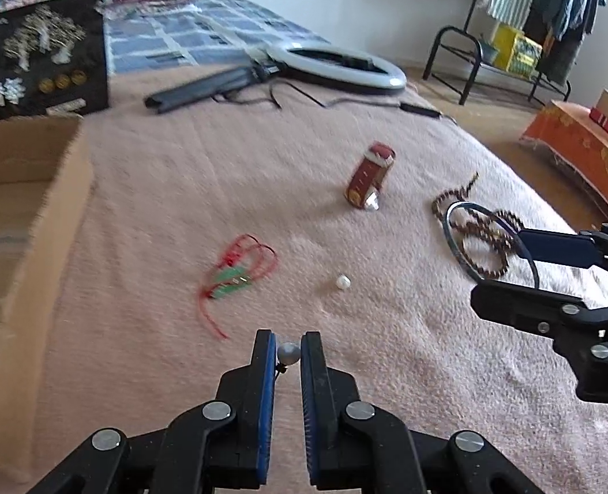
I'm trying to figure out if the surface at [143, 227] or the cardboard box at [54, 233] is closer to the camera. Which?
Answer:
the cardboard box at [54, 233]
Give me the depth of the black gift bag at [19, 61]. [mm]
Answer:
256 millimeters
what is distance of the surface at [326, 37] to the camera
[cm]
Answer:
163.9 centimeters
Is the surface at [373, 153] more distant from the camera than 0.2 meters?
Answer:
yes
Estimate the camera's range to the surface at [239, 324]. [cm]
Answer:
20.4 centimeters
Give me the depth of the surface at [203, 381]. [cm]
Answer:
17.6 centimeters
